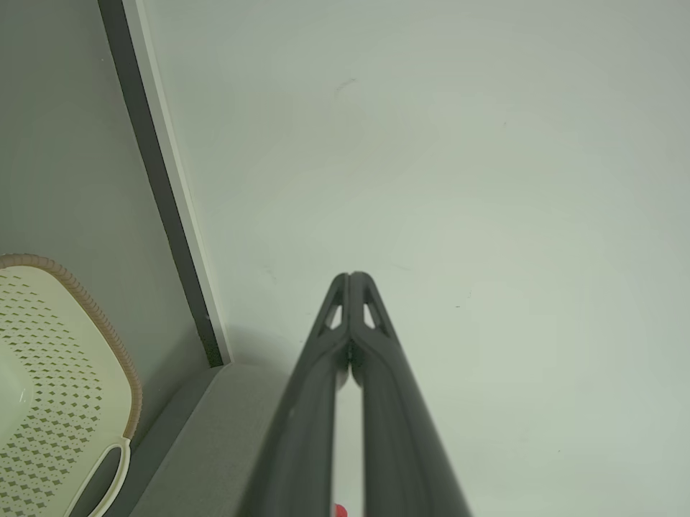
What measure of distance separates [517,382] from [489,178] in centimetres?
40.9

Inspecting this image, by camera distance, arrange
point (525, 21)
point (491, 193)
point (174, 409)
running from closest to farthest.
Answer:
point (525, 21) → point (491, 193) → point (174, 409)

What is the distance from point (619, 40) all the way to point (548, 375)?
54.1 centimetres

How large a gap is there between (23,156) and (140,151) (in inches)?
8.70

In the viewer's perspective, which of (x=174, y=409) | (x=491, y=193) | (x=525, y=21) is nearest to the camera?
(x=525, y=21)

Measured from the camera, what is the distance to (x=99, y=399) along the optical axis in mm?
426

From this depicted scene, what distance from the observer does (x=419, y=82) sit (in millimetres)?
485

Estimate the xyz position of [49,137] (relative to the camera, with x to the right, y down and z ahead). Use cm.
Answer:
(-41.6, -17.2, 47.9)

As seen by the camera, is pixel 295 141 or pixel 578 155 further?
pixel 295 141

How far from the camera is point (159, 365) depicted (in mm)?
687

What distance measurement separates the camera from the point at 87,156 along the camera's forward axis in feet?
1.779

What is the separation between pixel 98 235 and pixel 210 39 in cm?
35.5

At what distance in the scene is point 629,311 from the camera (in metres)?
0.549

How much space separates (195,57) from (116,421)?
53.5 centimetres

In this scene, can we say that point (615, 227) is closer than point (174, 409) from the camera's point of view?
Yes

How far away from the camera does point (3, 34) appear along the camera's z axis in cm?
40.3

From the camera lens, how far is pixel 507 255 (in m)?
0.557

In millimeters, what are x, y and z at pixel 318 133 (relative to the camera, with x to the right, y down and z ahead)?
(-42, -196, 554)

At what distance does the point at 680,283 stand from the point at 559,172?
268mm

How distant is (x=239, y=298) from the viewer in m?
0.716

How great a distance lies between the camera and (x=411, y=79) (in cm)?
48.7

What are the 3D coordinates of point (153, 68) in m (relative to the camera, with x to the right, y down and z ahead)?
(-0.305, -0.304, 0.554)

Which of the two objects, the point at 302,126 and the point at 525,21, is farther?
the point at 302,126
